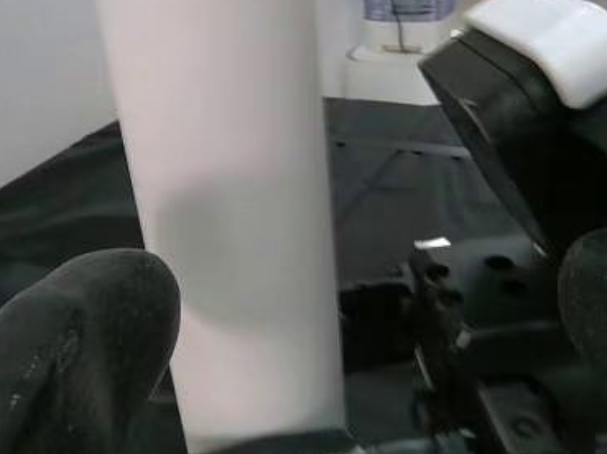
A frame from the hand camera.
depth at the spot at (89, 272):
8.4 cm.
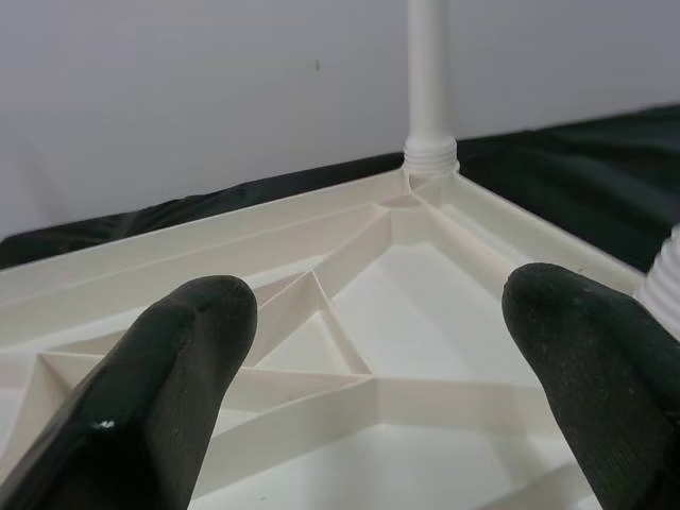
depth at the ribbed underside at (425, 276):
31.4 cm.
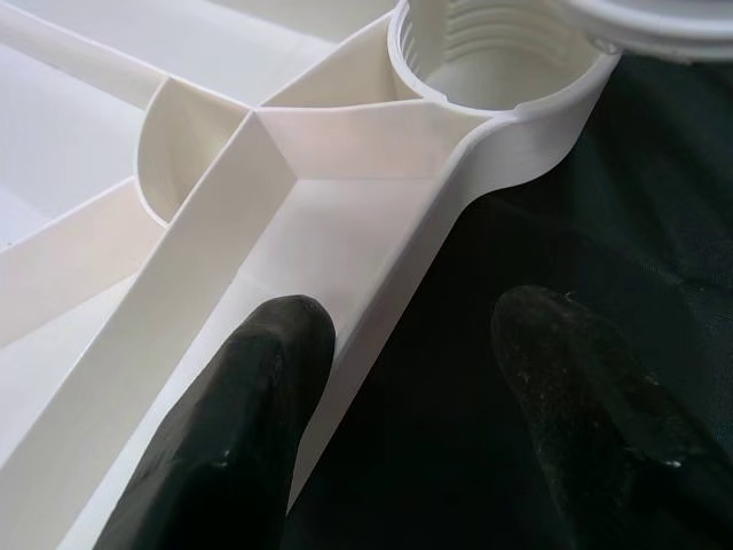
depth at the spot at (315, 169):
14.4 cm.
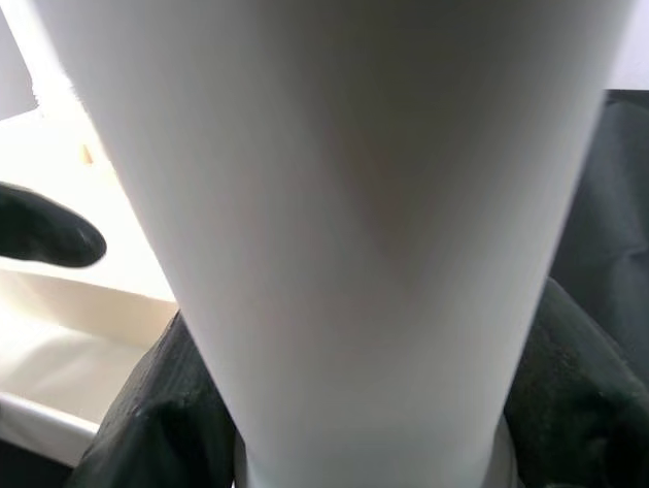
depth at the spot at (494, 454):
6.2 cm.
